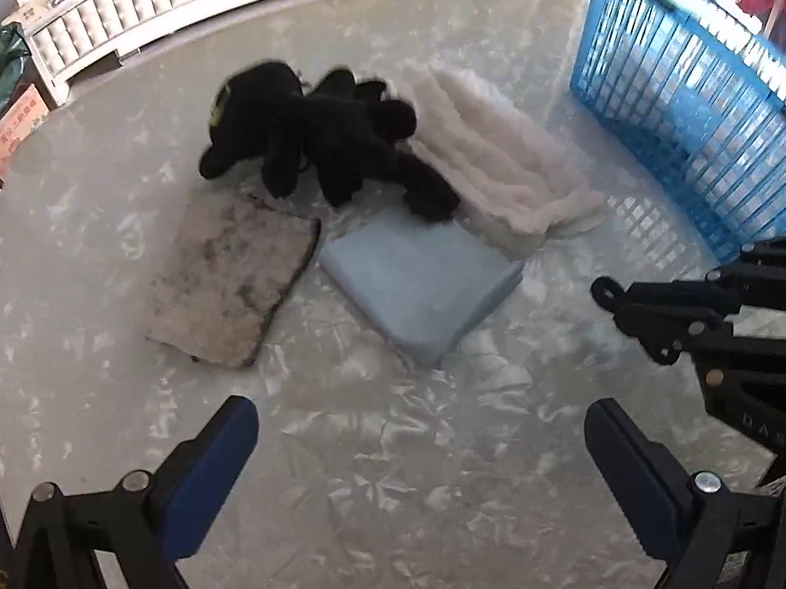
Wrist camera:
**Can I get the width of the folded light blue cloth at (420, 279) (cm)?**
7.9 centimeters

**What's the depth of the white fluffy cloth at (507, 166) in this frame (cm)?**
20.8 centimeters

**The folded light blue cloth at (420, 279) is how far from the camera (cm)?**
18.8 centimeters

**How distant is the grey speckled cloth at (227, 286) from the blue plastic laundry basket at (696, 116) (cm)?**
28.5 centimeters

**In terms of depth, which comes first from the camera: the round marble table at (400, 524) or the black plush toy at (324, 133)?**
The round marble table

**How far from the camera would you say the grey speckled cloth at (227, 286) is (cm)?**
17.6 centimeters

